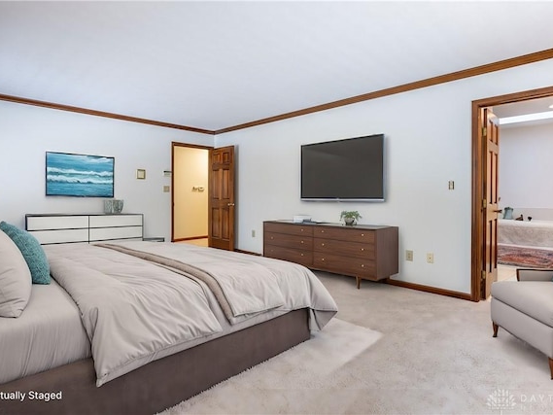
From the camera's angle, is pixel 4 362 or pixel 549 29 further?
pixel 549 29

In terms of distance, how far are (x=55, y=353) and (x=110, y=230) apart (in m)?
4.10

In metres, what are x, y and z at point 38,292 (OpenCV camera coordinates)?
(-1.15, 0.41, 1.74)

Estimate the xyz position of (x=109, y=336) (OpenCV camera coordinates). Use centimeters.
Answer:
(-69, 54, 148)

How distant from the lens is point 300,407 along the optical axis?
5.75ft

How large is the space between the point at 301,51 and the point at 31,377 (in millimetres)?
2971

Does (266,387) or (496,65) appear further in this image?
(496,65)

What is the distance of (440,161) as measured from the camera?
3834mm

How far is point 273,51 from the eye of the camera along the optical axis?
316 cm

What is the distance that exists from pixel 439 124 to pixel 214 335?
3286mm

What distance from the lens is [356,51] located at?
10.3 ft

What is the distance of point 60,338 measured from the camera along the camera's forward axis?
1.45 metres

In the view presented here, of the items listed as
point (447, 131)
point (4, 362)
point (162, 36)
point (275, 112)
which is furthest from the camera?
point (275, 112)

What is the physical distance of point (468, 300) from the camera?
141 inches

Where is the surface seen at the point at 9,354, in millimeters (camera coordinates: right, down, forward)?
(-986, 542, 1323)

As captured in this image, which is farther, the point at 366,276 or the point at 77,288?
the point at 366,276

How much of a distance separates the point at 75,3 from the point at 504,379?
3622 millimetres

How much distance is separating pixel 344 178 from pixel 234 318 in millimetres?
3133

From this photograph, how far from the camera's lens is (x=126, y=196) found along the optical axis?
578 cm

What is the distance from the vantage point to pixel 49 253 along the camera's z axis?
275 cm

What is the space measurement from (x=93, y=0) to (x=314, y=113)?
328 centimetres

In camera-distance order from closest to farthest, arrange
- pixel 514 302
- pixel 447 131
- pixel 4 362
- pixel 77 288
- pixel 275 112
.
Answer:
1. pixel 4 362
2. pixel 77 288
3. pixel 514 302
4. pixel 447 131
5. pixel 275 112

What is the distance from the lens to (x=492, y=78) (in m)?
3.47
